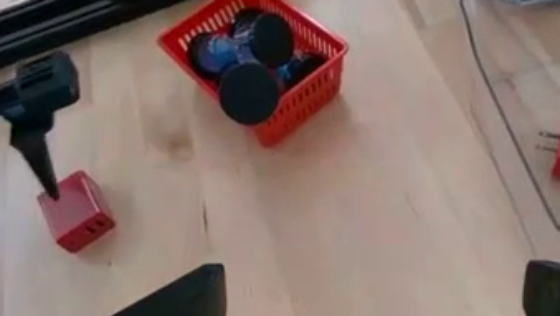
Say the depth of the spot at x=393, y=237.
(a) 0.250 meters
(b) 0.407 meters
(b)
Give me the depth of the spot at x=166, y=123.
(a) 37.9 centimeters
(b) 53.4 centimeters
(b)
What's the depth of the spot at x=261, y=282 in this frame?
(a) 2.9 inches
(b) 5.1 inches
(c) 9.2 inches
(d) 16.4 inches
(d)
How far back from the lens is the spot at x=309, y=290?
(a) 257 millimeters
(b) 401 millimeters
(b)
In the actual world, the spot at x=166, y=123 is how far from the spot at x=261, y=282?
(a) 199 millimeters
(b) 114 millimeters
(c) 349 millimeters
(a)
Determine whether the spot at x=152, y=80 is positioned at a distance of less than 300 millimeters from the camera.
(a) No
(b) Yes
(a)
